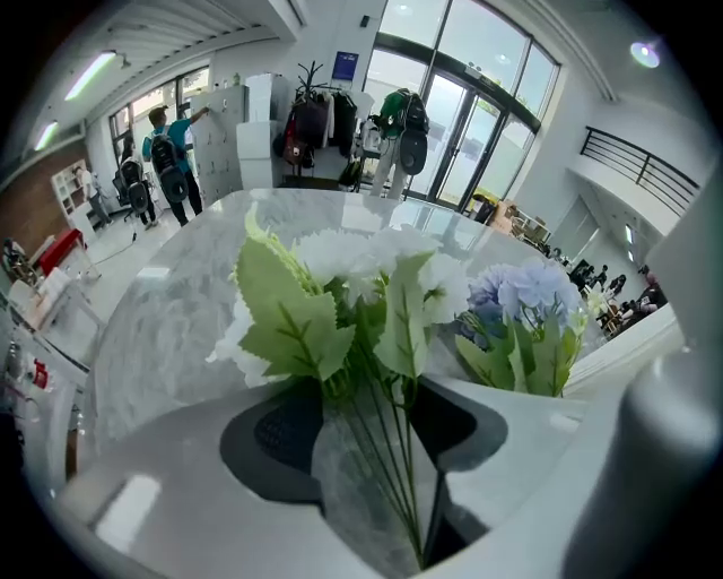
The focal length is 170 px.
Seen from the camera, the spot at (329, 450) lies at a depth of 3.5in.
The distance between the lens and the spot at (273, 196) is 12.1in.
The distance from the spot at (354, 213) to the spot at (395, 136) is 67.7in.
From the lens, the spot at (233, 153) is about 64.5in away.
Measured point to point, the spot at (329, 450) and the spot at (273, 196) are 16.2in apart.
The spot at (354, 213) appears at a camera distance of 12.3in.
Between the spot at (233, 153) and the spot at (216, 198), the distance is 31.3in.
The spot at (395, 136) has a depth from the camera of 51.3in.
